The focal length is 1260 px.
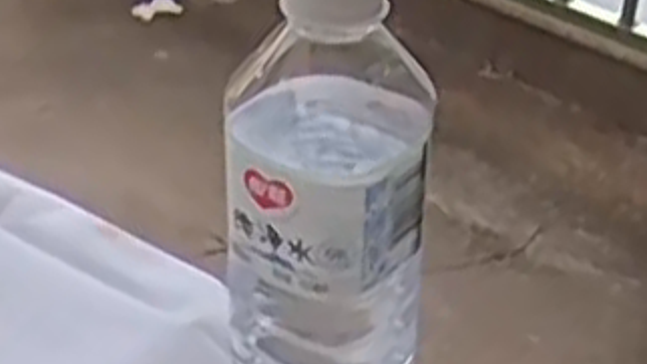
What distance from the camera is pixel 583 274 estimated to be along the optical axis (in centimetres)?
157.7

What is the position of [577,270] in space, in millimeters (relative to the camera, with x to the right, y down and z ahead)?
(324, 113, 1592)

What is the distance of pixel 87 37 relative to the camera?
206.0cm

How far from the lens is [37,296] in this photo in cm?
56.6

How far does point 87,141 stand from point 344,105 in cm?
144.5

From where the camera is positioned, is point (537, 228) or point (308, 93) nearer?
point (308, 93)

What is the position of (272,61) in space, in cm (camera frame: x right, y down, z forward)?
(-1.6, -3.8, 39.9)

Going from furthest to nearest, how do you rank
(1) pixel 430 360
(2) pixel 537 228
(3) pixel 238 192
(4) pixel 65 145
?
(4) pixel 65 145, (2) pixel 537 228, (1) pixel 430 360, (3) pixel 238 192

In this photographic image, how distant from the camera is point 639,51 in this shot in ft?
6.046

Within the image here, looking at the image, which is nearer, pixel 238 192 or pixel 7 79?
pixel 238 192

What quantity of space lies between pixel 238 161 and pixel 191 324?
0.146 metres

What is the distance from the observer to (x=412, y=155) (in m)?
0.420

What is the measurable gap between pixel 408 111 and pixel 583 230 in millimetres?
1263

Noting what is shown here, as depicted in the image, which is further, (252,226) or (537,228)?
(537,228)

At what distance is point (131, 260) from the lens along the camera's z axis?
0.594 metres

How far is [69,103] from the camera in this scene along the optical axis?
1.882 meters

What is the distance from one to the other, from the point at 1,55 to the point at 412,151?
64.16 inches

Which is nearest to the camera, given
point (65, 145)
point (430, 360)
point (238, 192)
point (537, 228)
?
point (238, 192)

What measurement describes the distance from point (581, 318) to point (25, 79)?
91.4cm

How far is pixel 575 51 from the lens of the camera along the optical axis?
6.291 feet

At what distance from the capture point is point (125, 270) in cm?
58.2

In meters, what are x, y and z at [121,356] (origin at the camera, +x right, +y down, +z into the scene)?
(-0.081, 0.071, 0.520)

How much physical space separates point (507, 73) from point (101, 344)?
156.7cm
